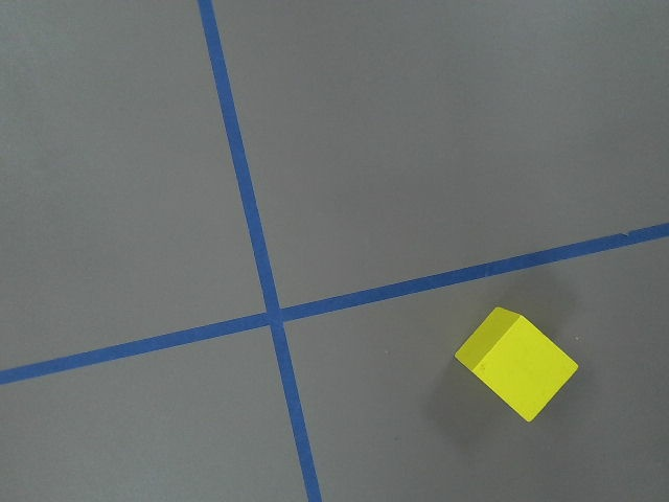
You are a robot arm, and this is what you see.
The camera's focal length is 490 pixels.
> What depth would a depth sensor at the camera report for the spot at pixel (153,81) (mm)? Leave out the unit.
352
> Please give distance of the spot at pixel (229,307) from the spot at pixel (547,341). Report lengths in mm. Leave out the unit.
219
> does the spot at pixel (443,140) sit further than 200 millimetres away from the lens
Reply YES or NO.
YES
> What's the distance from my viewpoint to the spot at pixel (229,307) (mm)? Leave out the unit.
357
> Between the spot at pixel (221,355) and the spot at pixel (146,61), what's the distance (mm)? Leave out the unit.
221
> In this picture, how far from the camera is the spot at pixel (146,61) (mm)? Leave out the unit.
352
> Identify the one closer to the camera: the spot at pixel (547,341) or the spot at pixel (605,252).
spot at pixel (547,341)
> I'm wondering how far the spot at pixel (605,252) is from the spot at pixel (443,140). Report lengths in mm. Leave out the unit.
146
